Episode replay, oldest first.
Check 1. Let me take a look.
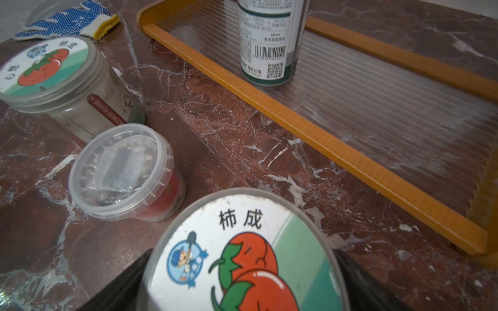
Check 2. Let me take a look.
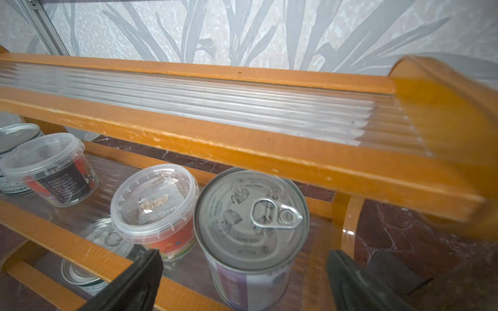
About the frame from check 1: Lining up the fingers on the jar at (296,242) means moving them 0.022 meters to the right and 0.023 meters up.
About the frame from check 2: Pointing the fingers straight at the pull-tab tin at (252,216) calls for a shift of 0.005 meters to the right and 0.005 meters up.
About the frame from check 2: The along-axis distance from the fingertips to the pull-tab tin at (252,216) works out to 0.023 meters.
